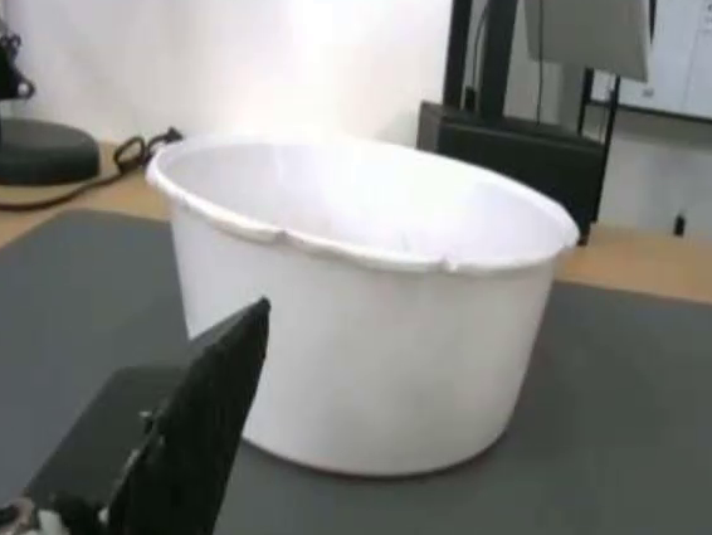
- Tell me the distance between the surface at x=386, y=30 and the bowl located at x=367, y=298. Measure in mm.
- Approx. 586 millimeters.
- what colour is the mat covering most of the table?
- dark grey
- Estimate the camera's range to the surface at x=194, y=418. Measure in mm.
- Approx. 104 millimeters.
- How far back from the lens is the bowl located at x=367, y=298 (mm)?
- Approx. 266 millimeters.
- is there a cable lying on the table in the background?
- yes, there is
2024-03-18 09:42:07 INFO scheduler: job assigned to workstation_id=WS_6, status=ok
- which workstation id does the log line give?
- the workstation id in the log is WS_6.
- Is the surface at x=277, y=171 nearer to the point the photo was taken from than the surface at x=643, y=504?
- No.
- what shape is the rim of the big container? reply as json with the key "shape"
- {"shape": "round"}
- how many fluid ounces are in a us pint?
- 16 fluid ounces
